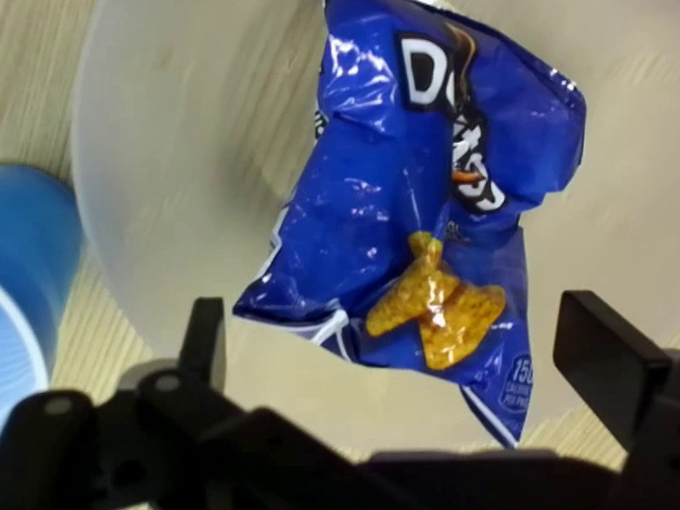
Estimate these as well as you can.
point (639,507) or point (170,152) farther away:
Point (170,152).
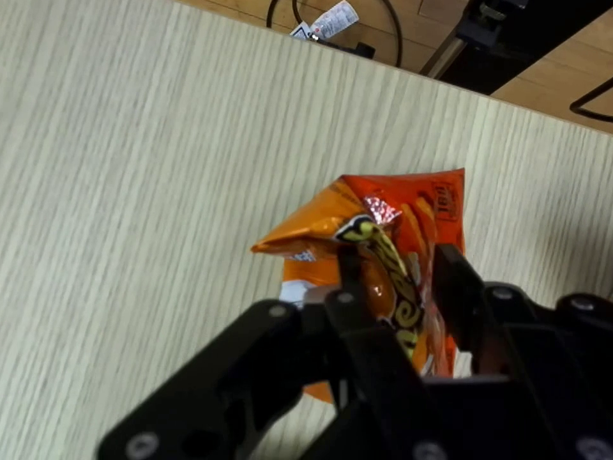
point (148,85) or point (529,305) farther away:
Point (148,85).
